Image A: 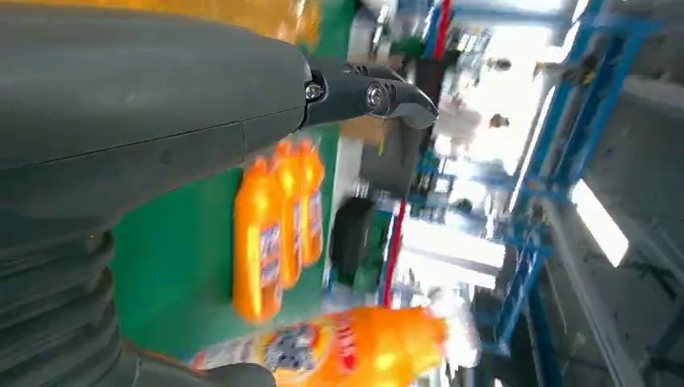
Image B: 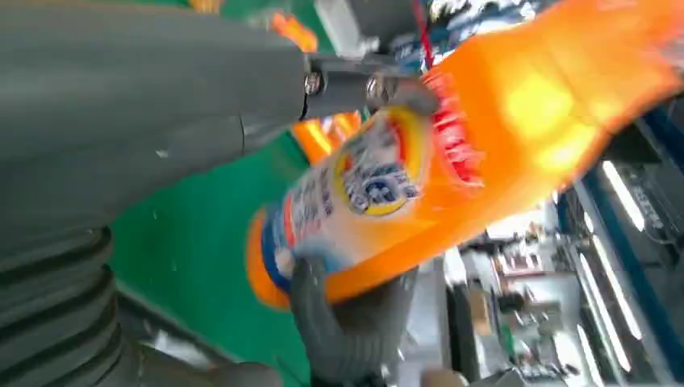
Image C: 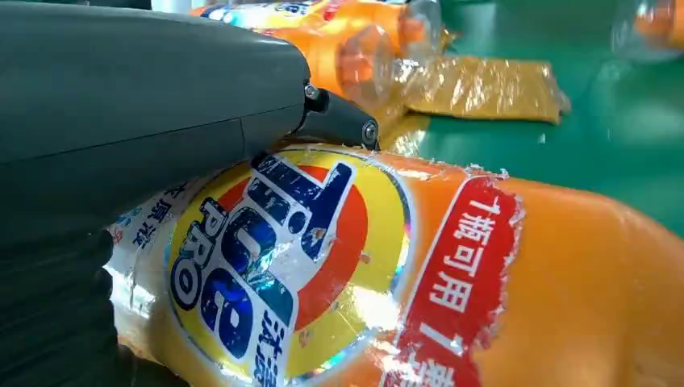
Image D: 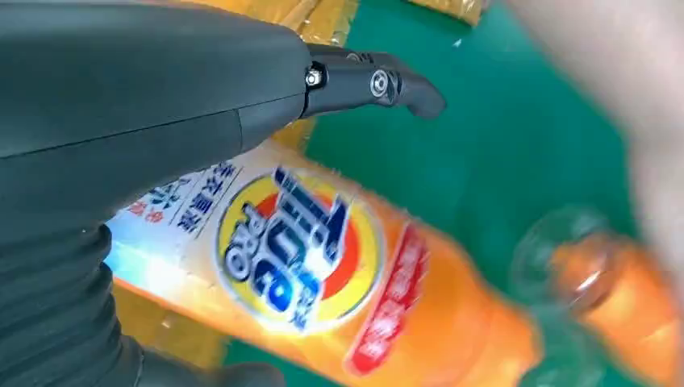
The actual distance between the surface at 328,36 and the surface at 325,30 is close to 0.4 cm.
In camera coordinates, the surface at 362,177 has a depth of 20.7 cm.
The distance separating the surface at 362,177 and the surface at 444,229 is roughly 5.7 cm.
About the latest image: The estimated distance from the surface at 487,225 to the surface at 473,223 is 0.8 cm.
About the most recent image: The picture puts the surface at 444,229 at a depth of 20.4 cm.
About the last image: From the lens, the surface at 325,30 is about 23.2 cm away.
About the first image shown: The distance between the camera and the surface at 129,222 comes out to 35.0 cm.
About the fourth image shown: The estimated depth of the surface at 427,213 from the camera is 20.5 cm.
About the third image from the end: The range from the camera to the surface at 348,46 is 104.6 cm.
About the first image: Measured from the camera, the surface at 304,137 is 66.0 cm away.
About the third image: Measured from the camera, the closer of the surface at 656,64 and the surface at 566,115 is the surface at 566,115.
